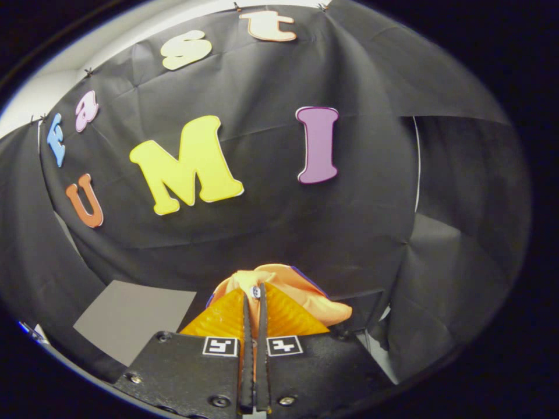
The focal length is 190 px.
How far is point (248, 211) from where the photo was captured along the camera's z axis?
0.681 metres

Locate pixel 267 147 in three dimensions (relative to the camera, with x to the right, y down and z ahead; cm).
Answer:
(-3.3, -22.6, 57.6)

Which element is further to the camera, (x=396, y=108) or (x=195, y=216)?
(x=195, y=216)

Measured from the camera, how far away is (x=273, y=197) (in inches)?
26.42

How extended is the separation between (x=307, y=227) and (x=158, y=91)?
82.5 centimetres

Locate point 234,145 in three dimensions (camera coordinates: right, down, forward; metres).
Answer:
(-0.135, -0.229, 0.552)

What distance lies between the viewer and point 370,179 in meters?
0.636

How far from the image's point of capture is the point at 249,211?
2.236 ft

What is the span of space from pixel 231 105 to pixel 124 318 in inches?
30.05

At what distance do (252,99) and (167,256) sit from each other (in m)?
0.812

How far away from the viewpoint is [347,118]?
1.803 feet

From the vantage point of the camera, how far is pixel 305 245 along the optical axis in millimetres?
792

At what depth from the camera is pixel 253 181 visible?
0.624 meters

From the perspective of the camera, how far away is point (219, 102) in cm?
48.5

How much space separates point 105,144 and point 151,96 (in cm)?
30.8

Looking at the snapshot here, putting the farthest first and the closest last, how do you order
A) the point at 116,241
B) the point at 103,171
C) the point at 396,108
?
the point at 116,241, the point at 103,171, the point at 396,108

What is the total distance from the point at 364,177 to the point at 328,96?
347 millimetres

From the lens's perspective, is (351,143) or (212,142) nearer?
(212,142)

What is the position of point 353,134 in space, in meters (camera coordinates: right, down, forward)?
(0.261, -0.297, 0.579)

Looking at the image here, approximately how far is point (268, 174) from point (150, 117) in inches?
19.12

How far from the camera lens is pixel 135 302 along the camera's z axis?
1.132 ft

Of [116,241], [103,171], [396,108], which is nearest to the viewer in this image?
[396,108]

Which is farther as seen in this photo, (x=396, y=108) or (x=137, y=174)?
(x=137, y=174)
